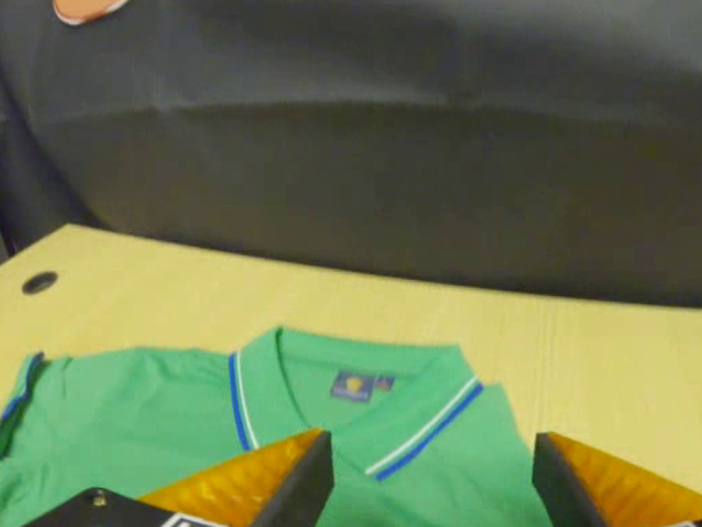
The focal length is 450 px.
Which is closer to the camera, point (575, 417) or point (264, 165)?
point (575, 417)

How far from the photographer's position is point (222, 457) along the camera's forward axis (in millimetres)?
224

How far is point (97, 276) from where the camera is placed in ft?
1.477

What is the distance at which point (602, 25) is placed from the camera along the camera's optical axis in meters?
0.223

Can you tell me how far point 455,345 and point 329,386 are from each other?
0.097m

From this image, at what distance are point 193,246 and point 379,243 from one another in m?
0.241

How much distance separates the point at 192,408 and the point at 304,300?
0.497 feet

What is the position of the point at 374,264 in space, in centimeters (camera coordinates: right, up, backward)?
(2.1, -0.1, -40.9)

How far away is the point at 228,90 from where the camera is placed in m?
0.367

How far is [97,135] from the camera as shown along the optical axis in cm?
45.5

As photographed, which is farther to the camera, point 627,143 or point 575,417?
point 627,143

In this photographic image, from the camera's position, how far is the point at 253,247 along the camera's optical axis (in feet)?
1.504

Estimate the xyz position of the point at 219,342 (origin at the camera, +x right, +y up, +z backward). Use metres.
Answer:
(-0.108, -0.072, -0.335)

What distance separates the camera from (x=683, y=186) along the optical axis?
10.19 inches

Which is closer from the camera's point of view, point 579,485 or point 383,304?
point 579,485

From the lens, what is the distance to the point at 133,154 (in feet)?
1.479

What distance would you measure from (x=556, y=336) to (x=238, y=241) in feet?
1.093
